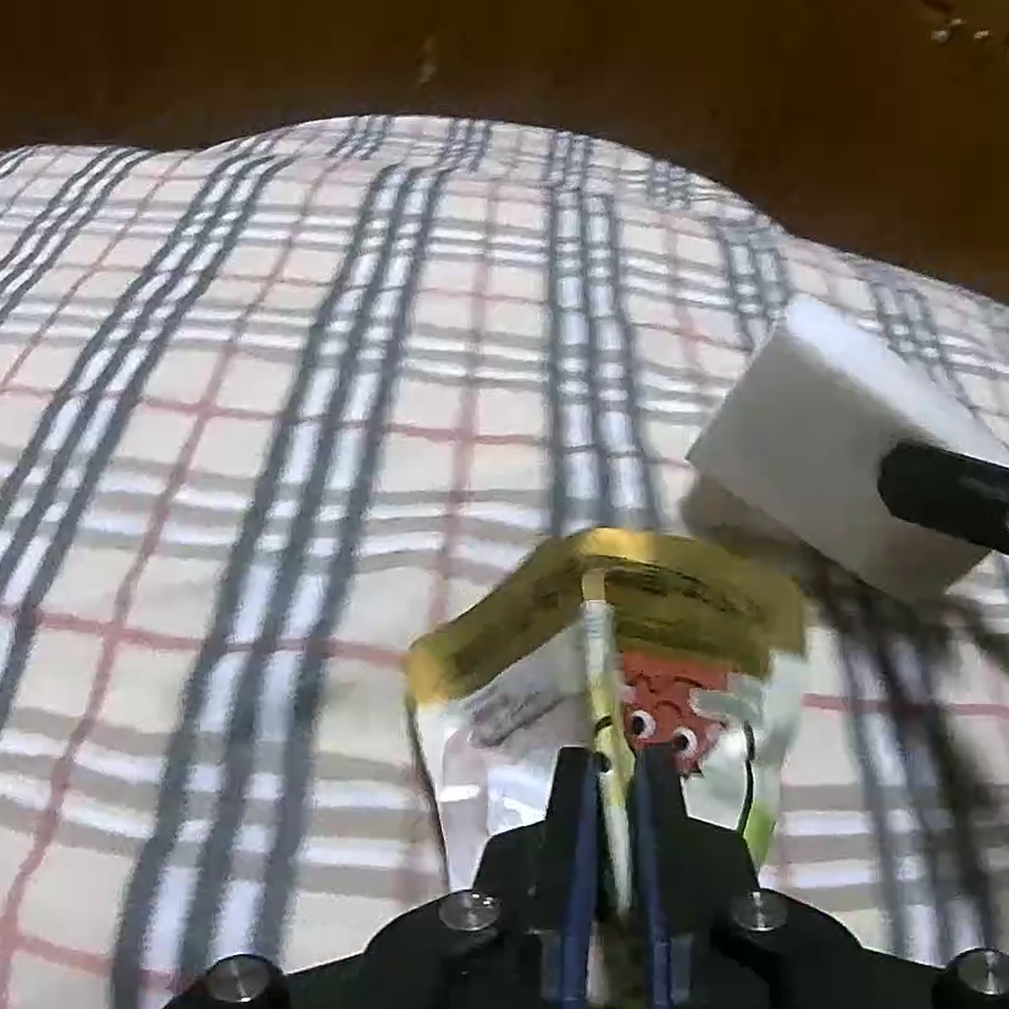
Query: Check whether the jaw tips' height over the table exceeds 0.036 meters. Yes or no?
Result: No
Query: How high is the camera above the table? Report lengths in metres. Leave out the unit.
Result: 0.145
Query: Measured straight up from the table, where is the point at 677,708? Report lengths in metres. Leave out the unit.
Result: 0.037
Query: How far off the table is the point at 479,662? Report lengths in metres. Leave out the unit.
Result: 0.026
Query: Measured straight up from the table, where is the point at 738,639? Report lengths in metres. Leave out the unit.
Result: 0.042
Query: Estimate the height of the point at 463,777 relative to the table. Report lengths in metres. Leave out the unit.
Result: 0.018
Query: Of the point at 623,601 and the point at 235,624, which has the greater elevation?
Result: point at 623,601
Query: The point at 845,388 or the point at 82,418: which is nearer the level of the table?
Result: point at 82,418
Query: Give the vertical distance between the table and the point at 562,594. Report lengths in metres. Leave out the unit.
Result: 0.044
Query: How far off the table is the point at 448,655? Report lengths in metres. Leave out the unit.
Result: 0.022
